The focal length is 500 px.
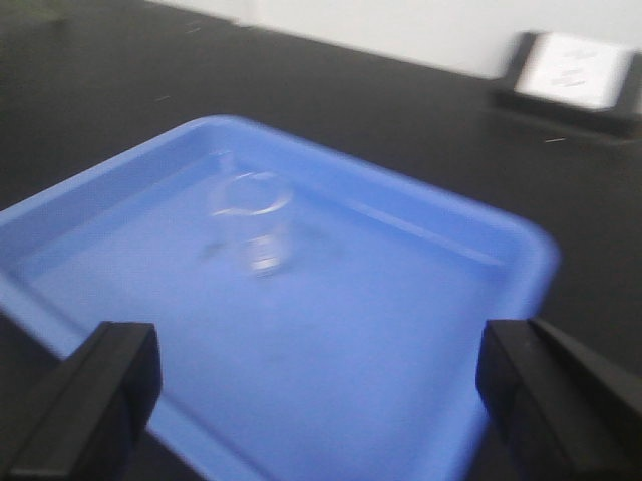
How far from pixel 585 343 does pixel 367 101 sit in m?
0.369

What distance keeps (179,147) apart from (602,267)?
1.179 feet

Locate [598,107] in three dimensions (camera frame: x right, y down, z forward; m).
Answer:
(0.295, -0.123, 0.530)

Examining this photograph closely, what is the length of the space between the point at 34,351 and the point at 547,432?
11.79 inches

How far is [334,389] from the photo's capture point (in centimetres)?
27.8

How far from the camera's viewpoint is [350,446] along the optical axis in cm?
25.2

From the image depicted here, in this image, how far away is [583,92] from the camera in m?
0.540

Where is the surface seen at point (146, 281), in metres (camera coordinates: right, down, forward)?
(-0.119, 0.040, 0.341)

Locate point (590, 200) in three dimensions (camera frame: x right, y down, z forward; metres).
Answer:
(0.238, -0.020, 0.441)

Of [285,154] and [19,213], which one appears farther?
[285,154]

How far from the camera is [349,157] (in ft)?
1.587

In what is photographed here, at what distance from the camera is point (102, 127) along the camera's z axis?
1.708 feet

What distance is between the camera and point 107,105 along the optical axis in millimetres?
565

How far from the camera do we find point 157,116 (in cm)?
54.3

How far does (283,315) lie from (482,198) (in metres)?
0.218

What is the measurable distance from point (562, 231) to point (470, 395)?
215mm

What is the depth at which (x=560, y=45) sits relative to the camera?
571 mm

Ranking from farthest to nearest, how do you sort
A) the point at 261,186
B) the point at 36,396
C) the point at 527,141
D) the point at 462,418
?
the point at 527,141 > the point at 261,186 > the point at 462,418 > the point at 36,396

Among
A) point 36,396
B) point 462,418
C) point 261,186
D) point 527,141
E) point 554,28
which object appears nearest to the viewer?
point 36,396

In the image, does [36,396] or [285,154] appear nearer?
[36,396]

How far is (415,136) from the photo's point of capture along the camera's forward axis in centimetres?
52.4

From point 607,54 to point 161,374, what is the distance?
1.981 ft

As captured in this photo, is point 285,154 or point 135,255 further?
point 285,154
